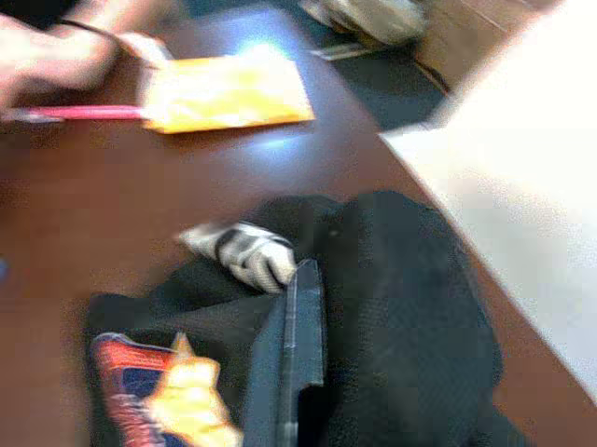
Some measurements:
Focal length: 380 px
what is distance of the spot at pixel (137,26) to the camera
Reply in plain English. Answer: The spot at pixel (137,26) appears at a camera distance of 17.6 in.
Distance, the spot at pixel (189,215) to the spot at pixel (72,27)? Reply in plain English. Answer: The spot at pixel (72,27) lies at a distance from the spot at pixel (189,215) of about 10.1 in.
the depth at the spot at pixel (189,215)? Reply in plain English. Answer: The spot at pixel (189,215) lies at roughly 11.6 in from the camera.
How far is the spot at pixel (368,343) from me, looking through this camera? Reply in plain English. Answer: The z-distance from the camera to the spot at pixel (368,343) is 2.7 in.
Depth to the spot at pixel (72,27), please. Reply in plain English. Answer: The spot at pixel (72,27) is at a depth of 15.2 in.
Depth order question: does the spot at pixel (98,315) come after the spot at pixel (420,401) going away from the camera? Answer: yep
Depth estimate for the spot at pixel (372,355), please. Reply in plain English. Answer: From the viewpoint of this photo, the spot at pixel (372,355) is 2.7 in away.
